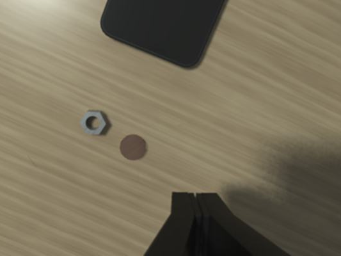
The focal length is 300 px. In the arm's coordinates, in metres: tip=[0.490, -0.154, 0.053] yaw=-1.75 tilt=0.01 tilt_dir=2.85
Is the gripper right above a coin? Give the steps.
Coin: pixel (133, 147)
Going straight down, the gripper lands at: (174, 150)
Error right in the picture ≈ -0.031 m
Error up in the picture ≈ 0.002 m
Picture right, in the arm's axes = (cos(yaw), sin(yaw)) = (cos(-1.75), sin(-1.75)) = (-0.178, -0.984)
Picture up, in the arm's axes = (-sin(yaw), cos(yaw)) = (0.984, -0.178)
Move = error right · picture right + error up · picture up = -0.031 · (-0.178, -0.984) + 0.002 · (0.984, -0.178) = (0.007, 0.030) m
New position = tip + move = (0.490, -0.154) + (0.007, 0.030) = (0.497, -0.124) m
Length of the move = √(0.007² + 0.030²) = 0.031 m
Lined up (within 0.02 m)? 0.031 ≥ 0.02, so no
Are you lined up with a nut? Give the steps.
Nut: pixel (90, 128)
Going straight down, the gripper lands at: (174, 150)
Error right in the picture ≈ -0.062 m
Error up in the picture ≈ 0.016 m
Picture right, in the arm's axes = (cos(yaw), sin(yaw)) = (cos(-1.75), sin(-1.75)) = (-0.178, -0.984)
Picture up, in the arm's axes = (-sin(yaw), cos(yaw)) = (0.984, -0.178)
Move = error right · picture right + error up · picture up = -0.062 · (-0.178, -0.984) + 0.016 · (0.984, -0.178) = (0.027, 0.058) m
New position = tip + move = (0.490, -0.154) + (0.027, 0.058) = (0.517, -0.096) m
Length of the move = √(0.027² + 0.058²) = 0.064 m
Lined up (within 0.02 m)? 0.064 ≥ 0.02, so no
